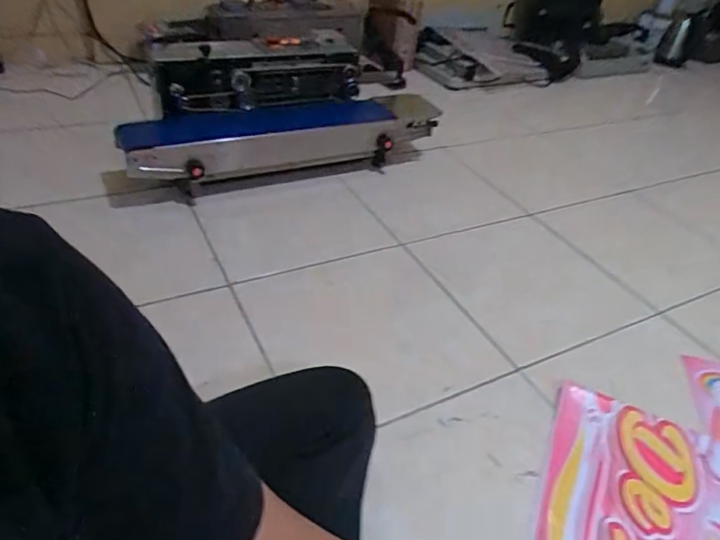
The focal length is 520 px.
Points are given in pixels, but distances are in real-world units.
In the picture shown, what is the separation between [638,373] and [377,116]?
0.90 metres

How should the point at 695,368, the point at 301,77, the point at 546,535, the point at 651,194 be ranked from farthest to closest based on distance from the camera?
the point at 651,194 > the point at 301,77 > the point at 695,368 > the point at 546,535

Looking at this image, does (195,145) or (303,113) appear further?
(303,113)

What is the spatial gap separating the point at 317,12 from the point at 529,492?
5.527 ft

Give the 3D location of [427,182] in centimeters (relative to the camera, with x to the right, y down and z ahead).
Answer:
(18.9, -24.6, 147.0)

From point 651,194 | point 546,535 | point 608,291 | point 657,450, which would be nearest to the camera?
point 546,535

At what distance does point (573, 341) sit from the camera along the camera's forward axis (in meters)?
1.01

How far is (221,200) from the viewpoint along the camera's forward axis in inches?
51.00

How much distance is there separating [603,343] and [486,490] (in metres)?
0.44

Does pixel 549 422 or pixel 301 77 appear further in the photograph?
pixel 301 77

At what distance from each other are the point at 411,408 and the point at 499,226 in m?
0.64

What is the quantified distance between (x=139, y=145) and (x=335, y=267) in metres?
0.52

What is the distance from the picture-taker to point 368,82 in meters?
1.54

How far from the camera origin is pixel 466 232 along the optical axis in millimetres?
1281

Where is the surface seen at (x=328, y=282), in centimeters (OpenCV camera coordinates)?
(-6.3, 2.6, 105.1)

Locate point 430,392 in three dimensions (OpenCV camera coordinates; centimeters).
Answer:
(11.7, 20.3, 86.8)

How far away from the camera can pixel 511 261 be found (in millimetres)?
1195

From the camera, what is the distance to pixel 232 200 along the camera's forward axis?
1308mm

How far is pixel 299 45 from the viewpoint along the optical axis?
1.45 meters

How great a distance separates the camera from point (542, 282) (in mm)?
1153

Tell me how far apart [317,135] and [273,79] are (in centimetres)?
22.3

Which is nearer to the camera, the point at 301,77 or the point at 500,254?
the point at 500,254

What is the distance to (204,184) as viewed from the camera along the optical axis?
4.183 ft
